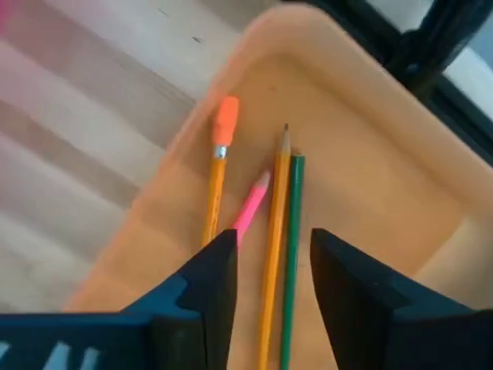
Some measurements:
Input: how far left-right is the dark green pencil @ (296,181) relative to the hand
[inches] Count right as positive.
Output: 0.7
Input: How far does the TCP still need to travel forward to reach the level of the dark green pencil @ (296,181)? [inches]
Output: 3.2
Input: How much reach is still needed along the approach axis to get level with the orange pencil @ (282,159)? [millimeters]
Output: 82
